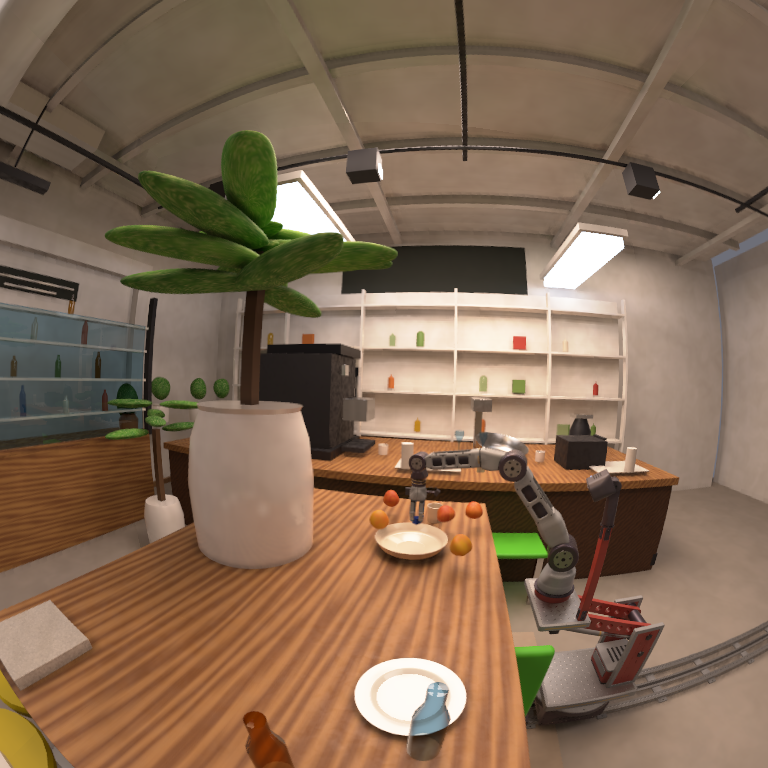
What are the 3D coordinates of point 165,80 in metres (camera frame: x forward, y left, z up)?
(1.486, 1.791, 2.487)

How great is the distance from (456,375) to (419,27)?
4.042 metres

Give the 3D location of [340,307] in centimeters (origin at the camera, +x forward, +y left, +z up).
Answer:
(470.9, 62.8, 110.4)

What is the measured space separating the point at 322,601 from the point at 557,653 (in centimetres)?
137.5

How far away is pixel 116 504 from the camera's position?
8.637 feet

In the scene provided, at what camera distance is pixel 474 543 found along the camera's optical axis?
1.389 m

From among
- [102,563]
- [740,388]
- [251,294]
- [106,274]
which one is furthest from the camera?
[740,388]

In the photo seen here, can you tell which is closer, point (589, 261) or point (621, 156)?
point (621, 156)

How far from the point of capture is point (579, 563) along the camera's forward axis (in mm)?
2285

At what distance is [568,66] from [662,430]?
5.217 meters

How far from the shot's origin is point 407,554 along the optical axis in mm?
1197

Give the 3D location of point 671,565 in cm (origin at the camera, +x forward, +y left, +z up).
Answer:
(206.3, -282.6, -178.4)

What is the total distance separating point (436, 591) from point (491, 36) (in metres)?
3.199

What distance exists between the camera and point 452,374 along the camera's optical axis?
456.8cm

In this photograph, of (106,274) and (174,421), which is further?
(174,421)

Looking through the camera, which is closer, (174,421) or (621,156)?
(621,156)

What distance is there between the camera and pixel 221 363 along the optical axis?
18.609ft

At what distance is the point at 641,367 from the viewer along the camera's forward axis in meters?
4.190

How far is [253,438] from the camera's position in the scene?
1111mm

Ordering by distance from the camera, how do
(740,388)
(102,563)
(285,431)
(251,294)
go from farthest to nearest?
(740,388) → (102,563) → (251,294) → (285,431)

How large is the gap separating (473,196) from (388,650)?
4442mm

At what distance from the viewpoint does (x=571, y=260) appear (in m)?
3.311

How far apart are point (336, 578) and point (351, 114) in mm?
3404
